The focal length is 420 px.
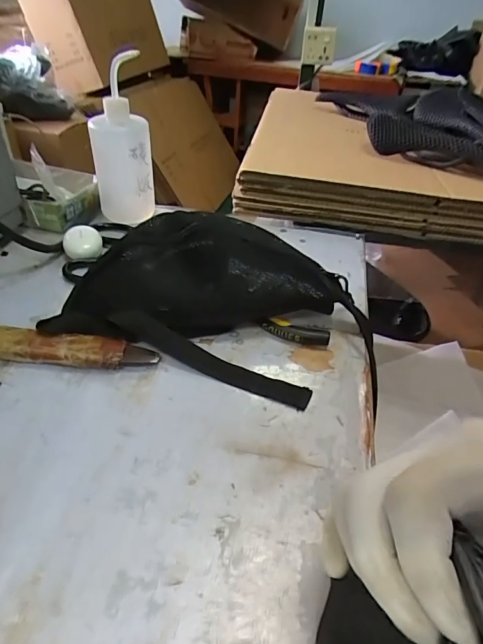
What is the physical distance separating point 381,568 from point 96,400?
26.7 cm

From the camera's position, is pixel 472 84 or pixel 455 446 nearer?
pixel 455 446

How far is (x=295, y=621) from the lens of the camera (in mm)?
243

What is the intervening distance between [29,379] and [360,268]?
404 mm

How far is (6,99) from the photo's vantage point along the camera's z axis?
1.872 metres

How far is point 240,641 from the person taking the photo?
234 mm

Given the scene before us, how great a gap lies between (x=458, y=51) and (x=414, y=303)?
182.9 centimetres

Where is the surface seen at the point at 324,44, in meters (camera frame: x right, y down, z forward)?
(0.207, -0.690, 1.039)

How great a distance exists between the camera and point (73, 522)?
0.278 meters

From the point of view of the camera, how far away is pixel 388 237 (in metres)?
0.677

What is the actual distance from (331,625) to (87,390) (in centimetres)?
25.4

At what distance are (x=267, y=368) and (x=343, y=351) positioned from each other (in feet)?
0.278

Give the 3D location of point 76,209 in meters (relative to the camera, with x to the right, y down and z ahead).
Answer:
(-0.232, -0.159, 0.588)

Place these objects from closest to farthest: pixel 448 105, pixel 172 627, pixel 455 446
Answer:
pixel 455 446 < pixel 172 627 < pixel 448 105

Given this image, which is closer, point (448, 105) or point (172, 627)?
point (172, 627)

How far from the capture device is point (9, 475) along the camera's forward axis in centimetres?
30.2

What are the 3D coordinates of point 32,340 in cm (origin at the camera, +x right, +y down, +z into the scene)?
(-19.5, 1.8, 39.0)

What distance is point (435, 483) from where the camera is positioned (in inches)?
6.25

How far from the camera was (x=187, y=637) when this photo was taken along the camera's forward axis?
0.234 metres

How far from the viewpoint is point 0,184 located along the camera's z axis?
0.511 metres

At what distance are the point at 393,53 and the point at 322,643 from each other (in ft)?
8.962

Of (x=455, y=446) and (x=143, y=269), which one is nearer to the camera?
(x=455, y=446)

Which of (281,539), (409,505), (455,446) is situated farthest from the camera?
(281,539)
